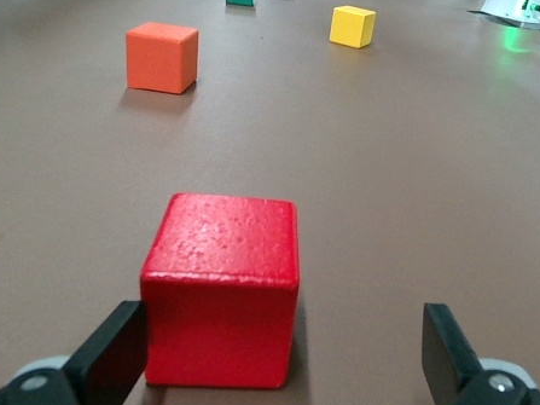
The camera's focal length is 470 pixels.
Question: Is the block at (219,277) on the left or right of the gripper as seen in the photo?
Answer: left

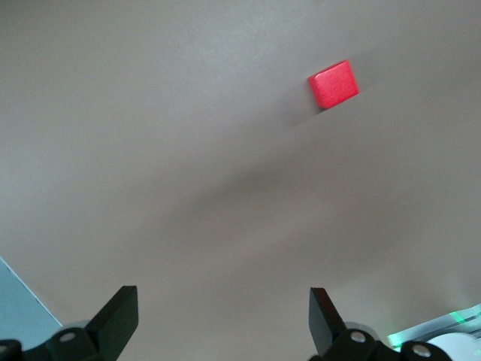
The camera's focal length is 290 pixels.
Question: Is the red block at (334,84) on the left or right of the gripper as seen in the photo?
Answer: right

